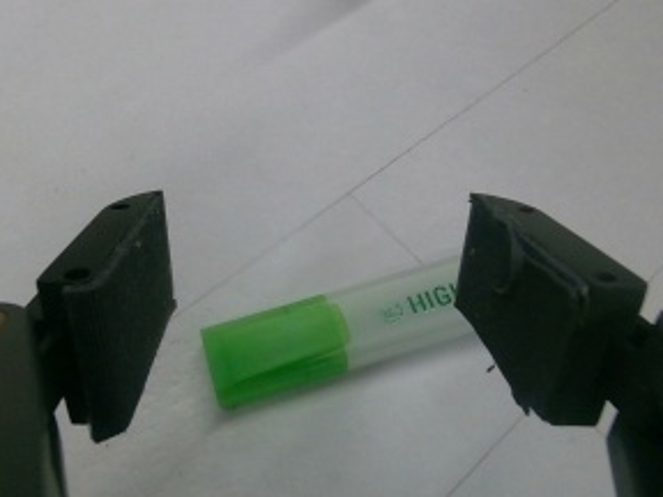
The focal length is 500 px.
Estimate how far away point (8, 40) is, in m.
0.213
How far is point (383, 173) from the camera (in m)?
0.187
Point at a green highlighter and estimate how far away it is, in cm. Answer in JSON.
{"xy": [282, 350], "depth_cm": 14.2}
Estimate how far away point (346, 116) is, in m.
0.199
